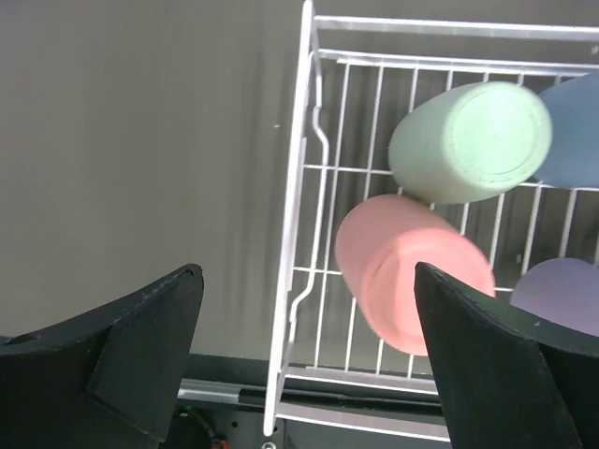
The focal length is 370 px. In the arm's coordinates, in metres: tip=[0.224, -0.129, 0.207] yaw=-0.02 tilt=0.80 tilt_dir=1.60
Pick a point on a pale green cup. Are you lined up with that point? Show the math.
Pale green cup: pixel (477, 139)
Spot straight below the gripper: (318, 231)
Gap right in the image ≈ 0.084 m
Gap up in the image ≈ 0.060 m
Image right, in the arm's axes = (cos(yaw), sin(yaw)) = (cos(-0.02), sin(-0.02)) = (1.000, -0.020)
Image up, in the arm's axes = (-sin(yaw), cos(yaw)) = (0.020, 1.000)
Move = gap right × image right + gap up × image up = 0.084 × (1.000, -0.020) + 0.060 × (0.020, 1.000) = (0.085, 0.058) m
Target = tip + move = (0.224, -0.129) + (0.085, 0.058) = (0.309, -0.071) m
Length of the move = √(0.085² + 0.058²) = 0.103 m
Lined up (within 0.02 m)? 0.103 ≥ 0.02, so no
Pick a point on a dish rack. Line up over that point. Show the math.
Dish rack: pixel (319, 163)
Spot straight below the gripper: (318, 231)
Gap right in the image ≈ 0.002 m
Gap up in the image ≈ 0.062 m
Image right, in the arm's axes = (cos(yaw), sin(yaw)) = (cos(-0.02), sin(-0.02)) = (1.000, -0.020)
Image up, in the arm's axes = (-sin(yaw), cos(yaw)) = (0.020, 1.000)
Move = gap right × image right + gap up × image up = 0.002 × (1.000, -0.020) + 0.062 × (0.020, 1.000) = (0.003, 0.062) m
Target = tip + move = (0.224, -0.129) + (0.003, 0.062) = (0.227, -0.067) m
Length of the move = √(0.003² + 0.062²) = 0.062 m
Lined up already (within 0.02 m)? 0.062 ≥ 0.02, so no
